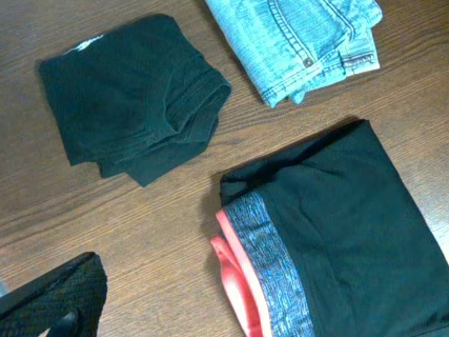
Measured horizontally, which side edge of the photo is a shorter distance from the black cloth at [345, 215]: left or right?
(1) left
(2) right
(2) right
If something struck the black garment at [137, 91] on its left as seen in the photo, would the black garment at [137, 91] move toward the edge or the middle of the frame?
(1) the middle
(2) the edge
(1) the middle
